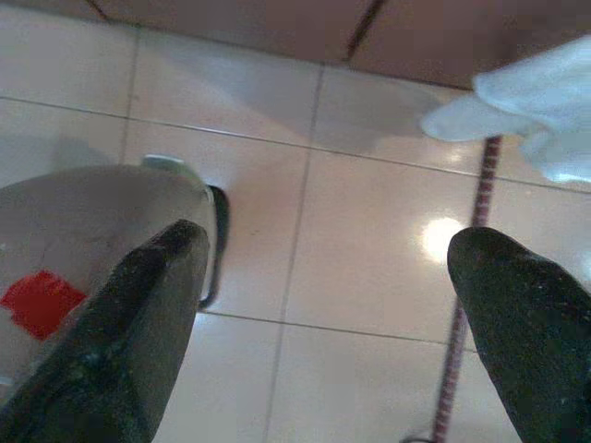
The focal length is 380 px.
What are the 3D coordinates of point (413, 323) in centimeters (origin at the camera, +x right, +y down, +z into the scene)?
(20.3, 18.2, 62.8)

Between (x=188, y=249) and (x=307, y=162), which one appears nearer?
(x=188, y=249)

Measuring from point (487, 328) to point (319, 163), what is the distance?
0.530 meters

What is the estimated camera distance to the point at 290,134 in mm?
590

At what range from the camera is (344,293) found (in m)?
0.624

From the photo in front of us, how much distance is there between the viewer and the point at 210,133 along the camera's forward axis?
1.939 feet

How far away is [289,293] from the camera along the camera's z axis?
623 millimetres

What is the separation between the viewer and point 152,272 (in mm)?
69

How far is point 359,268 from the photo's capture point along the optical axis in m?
0.619

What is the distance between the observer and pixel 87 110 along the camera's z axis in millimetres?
576

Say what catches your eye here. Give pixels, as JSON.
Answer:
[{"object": "grey lidded bin", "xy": [82, 231]}]

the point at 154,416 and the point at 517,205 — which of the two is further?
the point at 517,205

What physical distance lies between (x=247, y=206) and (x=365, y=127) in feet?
0.741

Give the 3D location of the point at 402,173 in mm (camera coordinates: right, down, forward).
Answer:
(176, -69, 603)

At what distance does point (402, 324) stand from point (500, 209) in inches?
9.82

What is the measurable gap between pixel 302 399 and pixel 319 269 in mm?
231

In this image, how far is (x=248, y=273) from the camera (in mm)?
617

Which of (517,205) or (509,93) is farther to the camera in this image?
(517,205)
